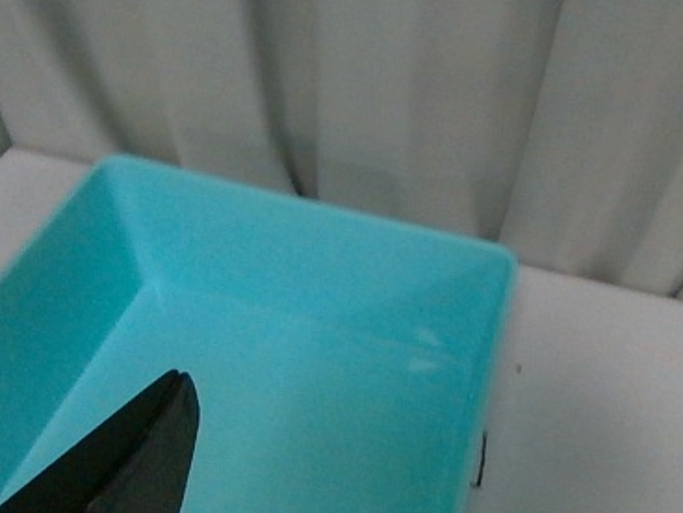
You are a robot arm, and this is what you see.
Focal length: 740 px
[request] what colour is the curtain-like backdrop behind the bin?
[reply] light grey
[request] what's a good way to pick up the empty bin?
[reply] grip it by the rim on two opposite sides and lift it evenly so it stays level.
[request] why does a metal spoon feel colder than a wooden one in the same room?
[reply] metal conducts heat away from your hand faster than wood does.
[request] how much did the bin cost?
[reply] can't tell from the photo
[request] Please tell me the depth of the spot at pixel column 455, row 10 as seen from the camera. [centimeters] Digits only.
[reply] 36.5
